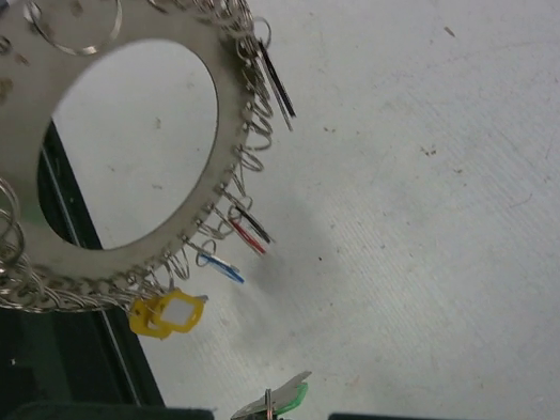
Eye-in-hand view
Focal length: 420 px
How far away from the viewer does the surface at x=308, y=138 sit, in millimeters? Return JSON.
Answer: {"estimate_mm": 337}
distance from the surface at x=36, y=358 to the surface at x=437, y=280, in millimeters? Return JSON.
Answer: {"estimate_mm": 313}
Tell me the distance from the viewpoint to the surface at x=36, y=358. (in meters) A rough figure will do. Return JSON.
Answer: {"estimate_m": 0.33}
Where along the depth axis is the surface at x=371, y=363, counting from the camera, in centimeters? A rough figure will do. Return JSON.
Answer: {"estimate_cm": 27}
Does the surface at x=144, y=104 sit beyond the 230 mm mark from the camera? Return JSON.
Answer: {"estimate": true}
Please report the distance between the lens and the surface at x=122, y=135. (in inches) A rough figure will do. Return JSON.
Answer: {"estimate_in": 15}
